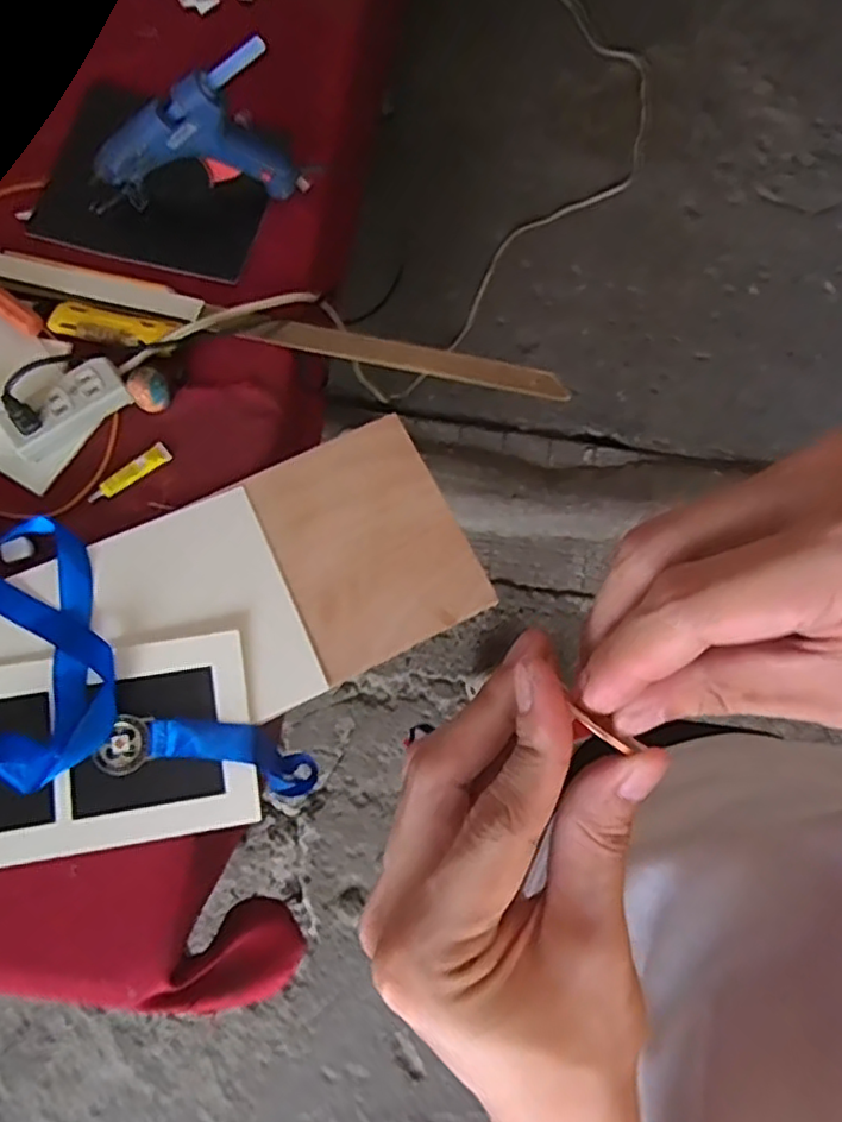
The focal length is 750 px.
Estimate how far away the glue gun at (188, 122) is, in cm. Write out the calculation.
Edge pixels: (102, 207), (283, 150)
True size ≈ 16.8 cm
Size in the image = √((283 − 102)² + (207 − 150)²) = 190 px
Distance = focal length × true size / size in the image = 750 × 16.8 / 190 = 66.3 cm
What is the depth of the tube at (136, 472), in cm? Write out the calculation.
Edge pixels: (90, 502), (167, 449)
True size ≈ 8.4 cm
Size in the image = √((167 − 90)² + (502 − 449)²) = 93 px
Distance = focal length × true size / size in the image = 750 × 8.4 / 93 = 67.7 cm
